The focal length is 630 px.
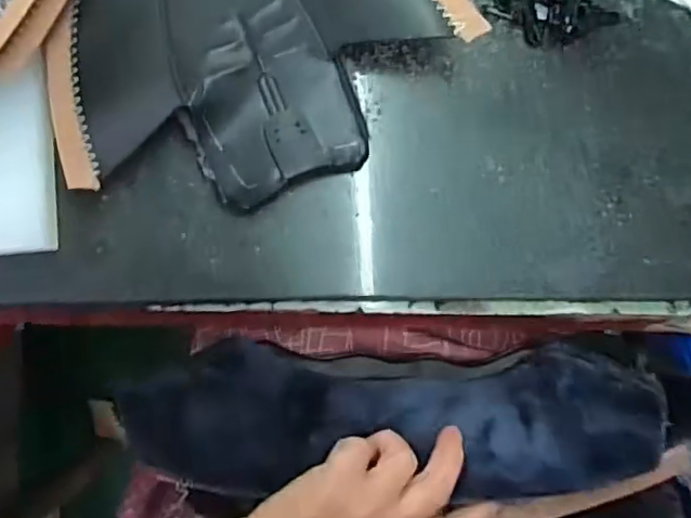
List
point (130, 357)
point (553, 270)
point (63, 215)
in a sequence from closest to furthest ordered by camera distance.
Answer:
point (63, 215) → point (553, 270) → point (130, 357)

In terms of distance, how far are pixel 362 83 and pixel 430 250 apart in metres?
0.111

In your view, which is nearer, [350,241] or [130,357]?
[350,241]

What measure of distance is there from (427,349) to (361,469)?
4.64 inches

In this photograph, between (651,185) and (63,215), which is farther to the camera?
(651,185)

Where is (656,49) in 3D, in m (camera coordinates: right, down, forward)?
(0.203, -0.138, 0.402)

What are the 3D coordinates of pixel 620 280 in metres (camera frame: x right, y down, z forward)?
(0.167, 0.012, 0.389)

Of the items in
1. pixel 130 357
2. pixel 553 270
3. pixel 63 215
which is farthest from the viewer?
pixel 130 357

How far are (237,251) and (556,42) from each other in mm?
240

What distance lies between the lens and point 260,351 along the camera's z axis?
1.401ft

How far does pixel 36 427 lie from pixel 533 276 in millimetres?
1145

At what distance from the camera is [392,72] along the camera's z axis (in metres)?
0.383

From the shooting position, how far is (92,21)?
350 millimetres

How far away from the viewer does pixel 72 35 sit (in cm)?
34.7

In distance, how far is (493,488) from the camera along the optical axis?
38.0 centimetres

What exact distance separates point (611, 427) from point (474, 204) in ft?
0.532

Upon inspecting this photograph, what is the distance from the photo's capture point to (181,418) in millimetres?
380

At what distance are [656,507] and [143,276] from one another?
1.175 feet

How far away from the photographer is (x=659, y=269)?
0.391 m

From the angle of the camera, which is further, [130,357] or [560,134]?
[130,357]

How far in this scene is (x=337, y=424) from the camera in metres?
0.399

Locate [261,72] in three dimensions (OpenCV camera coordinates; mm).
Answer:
(-50, -110, 358)

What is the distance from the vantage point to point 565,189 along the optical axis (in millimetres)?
392
